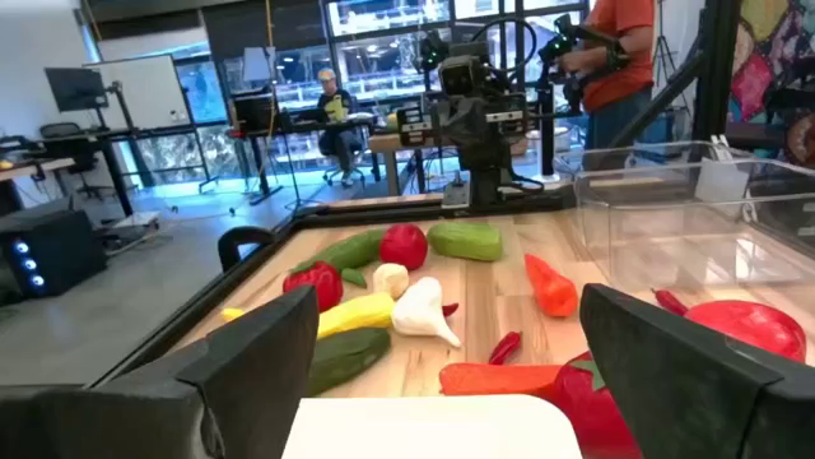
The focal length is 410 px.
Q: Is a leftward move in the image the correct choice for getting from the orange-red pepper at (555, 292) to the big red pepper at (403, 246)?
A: yes
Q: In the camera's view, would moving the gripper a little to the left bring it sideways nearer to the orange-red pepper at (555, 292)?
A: no
